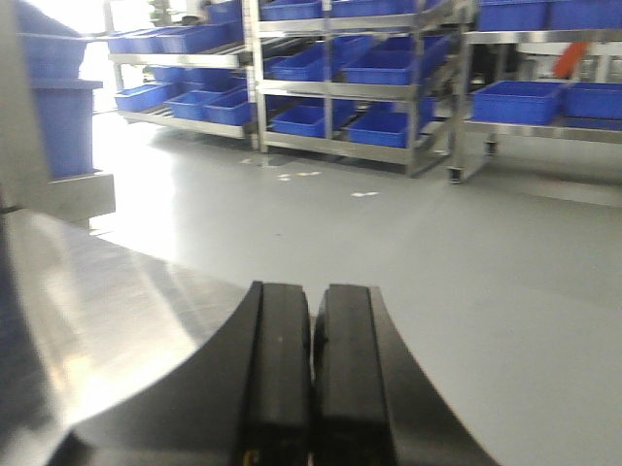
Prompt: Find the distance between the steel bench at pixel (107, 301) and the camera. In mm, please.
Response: roughly 398 mm

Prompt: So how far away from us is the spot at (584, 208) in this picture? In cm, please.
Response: roughly 240.7 cm

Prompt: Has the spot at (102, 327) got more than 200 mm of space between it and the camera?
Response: yes

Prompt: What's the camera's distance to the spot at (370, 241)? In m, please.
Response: roughly 2.186 m

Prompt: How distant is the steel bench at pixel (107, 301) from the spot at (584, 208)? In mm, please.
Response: roughly 2528 mm

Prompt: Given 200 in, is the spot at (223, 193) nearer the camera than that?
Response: yes

